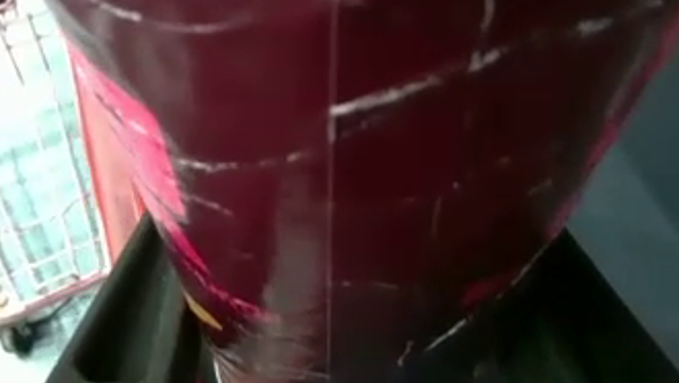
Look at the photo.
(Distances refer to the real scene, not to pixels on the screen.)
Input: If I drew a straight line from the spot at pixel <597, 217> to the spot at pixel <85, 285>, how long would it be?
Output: 41.3 inches
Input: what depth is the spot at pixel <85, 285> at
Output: 43.6 inches
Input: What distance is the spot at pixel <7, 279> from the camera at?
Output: 43.7 inches
